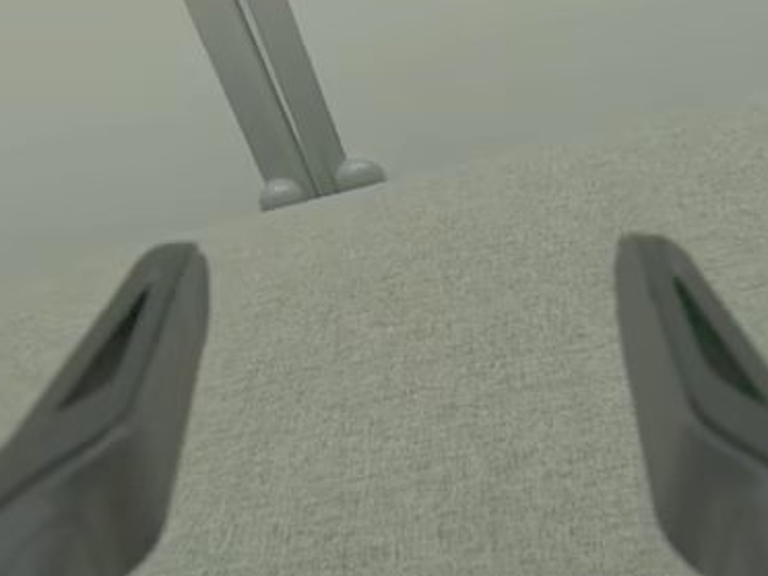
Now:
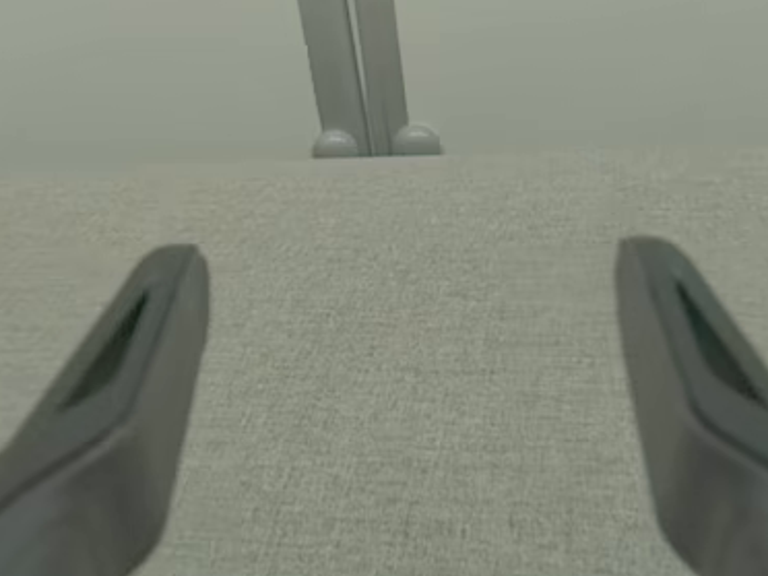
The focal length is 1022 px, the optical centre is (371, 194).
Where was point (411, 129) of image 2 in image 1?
[350, 163]
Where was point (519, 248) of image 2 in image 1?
[432, 265]
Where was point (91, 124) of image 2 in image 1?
[45, 224]
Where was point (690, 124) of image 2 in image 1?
[615, 99]
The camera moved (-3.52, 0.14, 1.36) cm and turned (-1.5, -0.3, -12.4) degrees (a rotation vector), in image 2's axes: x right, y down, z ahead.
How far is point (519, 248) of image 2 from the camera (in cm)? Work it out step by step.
Match in image 1: (432, 265)
Lens distortion: small
Corrected for the turn = (432, 265) rotated by (1.5, 0.3, 12.4) degrees = (423, 250)
Disparity in x = 423 − 519 = -96 px
Pixels from centre = 423 − 371 = 52 px
Depth = (focal length × move right − pixels from centre × move ahead) ÷ disparity = (1022 × (-3.52) − 52 × 1.36) ÷ (-96) = (-3597.44 − 70.72) ÷ (-96) = -3668.16 ÷ (-96) = 38.2 cm
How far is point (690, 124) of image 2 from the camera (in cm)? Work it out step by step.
Match in image 1: (615, 99)
Lens distortion: small
Corrected for the turn = (615, 99) rotated by (1.5, 0.3, 12.4) degrees = (639, 127)
Disparity in x = 639 − 690 = -51 px
Pixels from centre = 639 − 371 = 268 px
Depth = (focal length × move right − pixels from centre × move ahead) ÷ disparity = (1022 × (-3.52) − 268 × 1.36) ÷ (-51) = (-3597.44 − 364.48) ÷ (-51) = -3961.92 ÷ (-51) = 77.7 cm
